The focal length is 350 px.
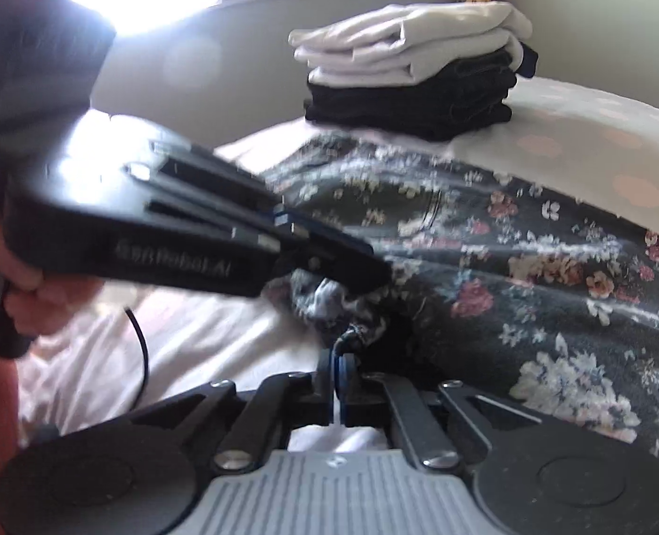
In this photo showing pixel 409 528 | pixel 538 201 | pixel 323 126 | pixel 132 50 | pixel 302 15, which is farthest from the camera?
pixel 302 15

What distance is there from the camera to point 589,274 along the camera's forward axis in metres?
0.177

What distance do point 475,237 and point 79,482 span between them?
0.822ft

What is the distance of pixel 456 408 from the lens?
74 mm

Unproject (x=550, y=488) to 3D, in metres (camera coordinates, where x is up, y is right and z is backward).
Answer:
(-0.037, 0.037, -0.042)

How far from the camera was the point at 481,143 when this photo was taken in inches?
17.37

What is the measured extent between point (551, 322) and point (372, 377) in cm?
12.3

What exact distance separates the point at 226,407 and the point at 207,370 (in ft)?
0.504

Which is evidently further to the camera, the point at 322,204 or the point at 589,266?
the point at 322,204

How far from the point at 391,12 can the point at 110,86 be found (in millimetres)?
1120

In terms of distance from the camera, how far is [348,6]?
125.6 centimetres

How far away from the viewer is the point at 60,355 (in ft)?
0.853

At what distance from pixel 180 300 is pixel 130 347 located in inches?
2.34

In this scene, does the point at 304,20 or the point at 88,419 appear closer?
the point at 88,419

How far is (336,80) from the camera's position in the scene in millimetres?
479

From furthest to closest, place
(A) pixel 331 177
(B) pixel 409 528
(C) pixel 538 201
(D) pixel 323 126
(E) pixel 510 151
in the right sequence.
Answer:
(D) pixel 323 126 > (E) pixel 510 151 > (A) pixel 331 177 > (C) pixel 538 201 > (B) pixel 409 528

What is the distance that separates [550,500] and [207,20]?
1484 mm

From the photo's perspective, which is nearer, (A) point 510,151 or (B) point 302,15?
(A) point 510,151

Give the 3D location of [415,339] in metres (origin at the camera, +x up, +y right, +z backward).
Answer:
(-0.038, 0.046, -0.181)

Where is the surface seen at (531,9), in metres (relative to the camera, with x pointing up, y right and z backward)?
(1.339, 1.018, -1.216)

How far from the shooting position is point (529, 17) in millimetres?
1256

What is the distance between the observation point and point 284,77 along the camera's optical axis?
1305 mm

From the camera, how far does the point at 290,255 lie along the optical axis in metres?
0.140
